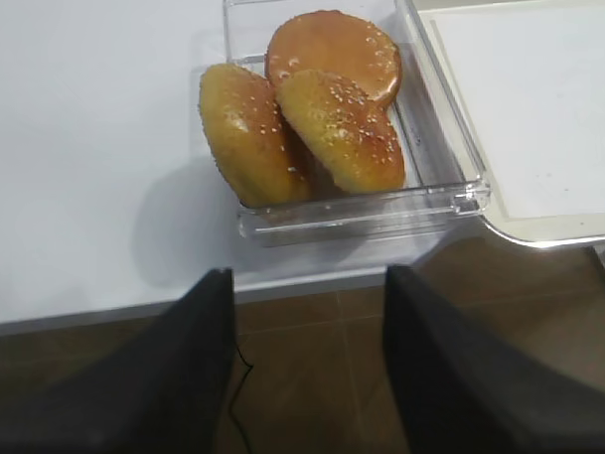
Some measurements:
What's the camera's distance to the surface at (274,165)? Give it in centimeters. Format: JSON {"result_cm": 23.7}
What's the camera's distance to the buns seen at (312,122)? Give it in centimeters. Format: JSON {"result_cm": 23.1}
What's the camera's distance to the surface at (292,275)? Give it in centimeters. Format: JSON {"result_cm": 27.8}
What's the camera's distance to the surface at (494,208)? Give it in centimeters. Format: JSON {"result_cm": 29.7}
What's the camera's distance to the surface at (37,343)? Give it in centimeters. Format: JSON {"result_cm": 110.8}
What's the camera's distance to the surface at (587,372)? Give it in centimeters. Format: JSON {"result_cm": 105.8}
